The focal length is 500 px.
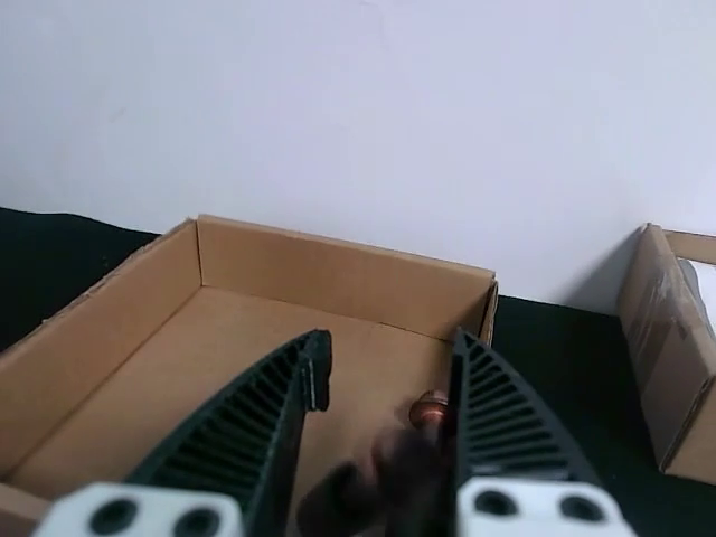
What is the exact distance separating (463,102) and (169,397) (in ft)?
0.61

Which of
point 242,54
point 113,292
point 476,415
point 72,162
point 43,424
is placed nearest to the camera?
point 476,415

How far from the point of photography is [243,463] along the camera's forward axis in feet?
0.28

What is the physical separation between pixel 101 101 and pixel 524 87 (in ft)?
0.77

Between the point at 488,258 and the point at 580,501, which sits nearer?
the point at 580,501

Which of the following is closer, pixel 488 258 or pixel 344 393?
pixel 344 393

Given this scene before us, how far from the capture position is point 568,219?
0.844 ft

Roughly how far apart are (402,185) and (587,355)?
12.6cm

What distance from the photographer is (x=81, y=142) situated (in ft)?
1.02

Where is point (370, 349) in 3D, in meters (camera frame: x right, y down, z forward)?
(0.000, 0.038, 0.235)

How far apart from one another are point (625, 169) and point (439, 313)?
0.11 meters

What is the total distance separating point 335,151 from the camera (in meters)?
0.27

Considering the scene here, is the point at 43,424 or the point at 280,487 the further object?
the point at 43,424

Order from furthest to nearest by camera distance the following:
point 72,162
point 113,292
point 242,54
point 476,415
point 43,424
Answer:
point 72,162
point 242,54
point 113,292
point 43,424
point 476,415

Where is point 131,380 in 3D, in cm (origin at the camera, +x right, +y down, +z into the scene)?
(-10.2, 4.7, 21.5)

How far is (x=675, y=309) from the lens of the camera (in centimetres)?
19.8

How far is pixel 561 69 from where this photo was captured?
0.22 metres

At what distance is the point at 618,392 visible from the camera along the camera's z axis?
223 mm

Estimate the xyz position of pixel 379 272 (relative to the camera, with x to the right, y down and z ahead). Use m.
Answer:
(0.004, 0.002, 0.237)

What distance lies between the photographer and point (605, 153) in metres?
0.24

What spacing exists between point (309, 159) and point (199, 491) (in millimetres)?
219

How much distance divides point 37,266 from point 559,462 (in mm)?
303

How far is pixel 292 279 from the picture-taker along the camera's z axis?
25.5cm
